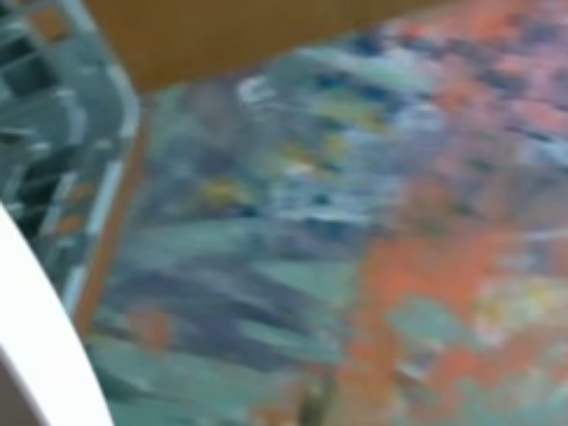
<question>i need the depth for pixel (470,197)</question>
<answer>Approx. 32.7in.</answer>
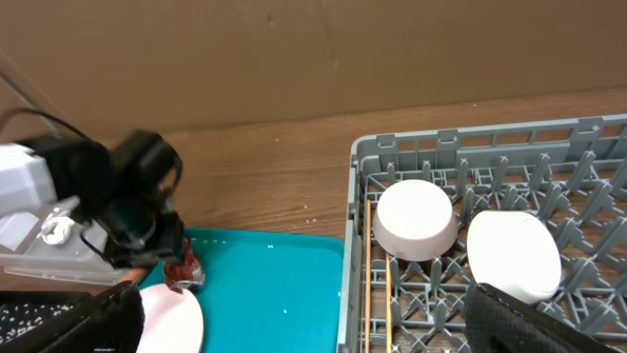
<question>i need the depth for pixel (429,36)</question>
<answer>Approx. 24.4in.</answer>
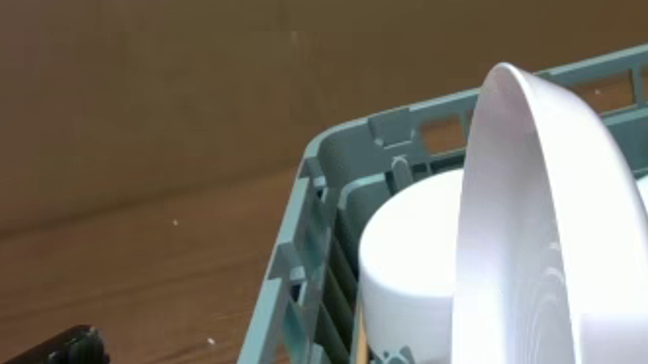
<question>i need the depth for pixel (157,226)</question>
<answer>Approx. 25.3in.</answer>
